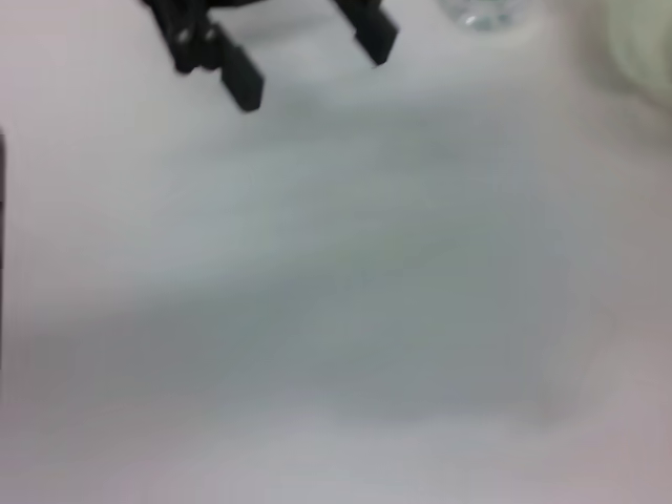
Operator: what depth is the point at <332, 297> at
(a) 0.155 metres
(b) 0.325 metres
Robot: (b)
Operator: Depth ordering question: the point at <65, 206> in front of the point at <26, 445> relative to the camera?
(a) No
(b) Yes
Robot: (a)
Operator: Give me the depth of the point at <140, 438>.
(a) 0.626 metres
(b) 0.301 metres
(c) 0.070 metres
(d) 0.145 metres
Robot: (b)
Operator: What's the distance from my viewpoint to the point at <370, 281>?
(a) 1.502 metres
(b) 0.701 metres
(c) 0.153 metres
(d) 0.327 metres
Robot: (d)
Operator: The point at <180, 257> is how far from the camera?
(a) 1.491 metres
(b) 0.715 metres
(c) 3.109 metres
(d) 0.343 metres
Robot: (d)
Operator: How much distance separates the camera from the point at <303, 279>?
(a) 0.635 metres
(b) 0.331 metres
Robot: (b)
Operator: Tell me the distance between the point at <26, 445> and the point at <303, 279>.
(a) 0.287 metres
(b) 0.153 metres
Robot: (b)
